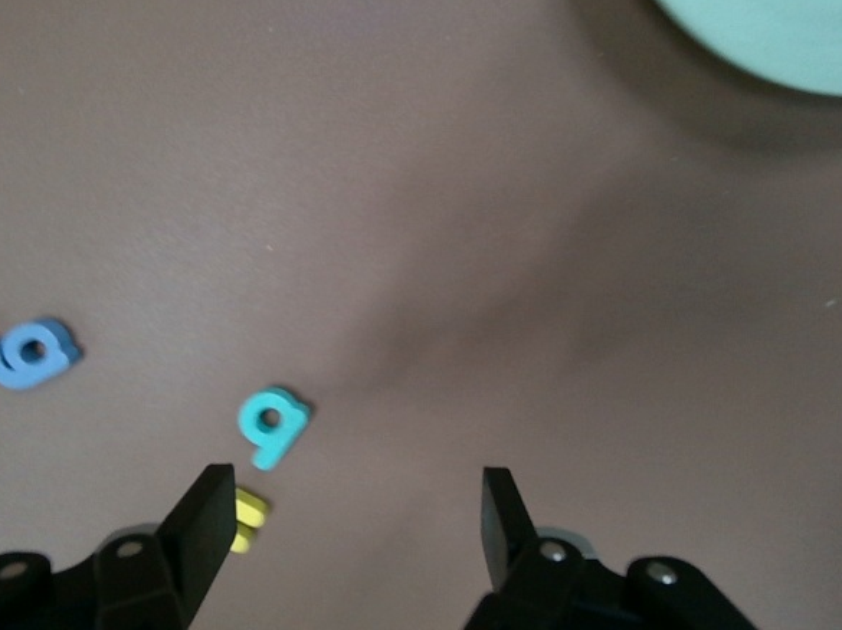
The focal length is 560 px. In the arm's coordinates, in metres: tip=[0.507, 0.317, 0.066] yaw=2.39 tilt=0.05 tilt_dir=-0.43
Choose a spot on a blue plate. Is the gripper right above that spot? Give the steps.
Blue plate: at (767, 3)
Going straight down, the gripper lands at: (379, 405)
Error right in the picture ≈ 0.145 m
Error up in the picture ≈ 0.154 m
Picture right, in the arm's axes = (cos(yaw), sin(yaw)) = (cos(2.39), sin(2.39)) = (-0.731, 0.683)
Picture up, in the arm's axes = (-sin(yaw), cos(yaw)) = (-0.683, -0.731)
Move = error right · picture right + error up · picture up = 0.145 · (-0.731, 0.683) + 0.154 · (-0.683, -0.731) = (-0.211, -0.014) m
New position = tip + move = (0.507, 0.317) + (-0.211, -0.014) = (0.296, 0.303) m
Distance to move = √((-0.211)² + (-0.014)²) = 0.211 m
Lined up (within 0.02 m)? 0.211 ≥ 0.02, so no
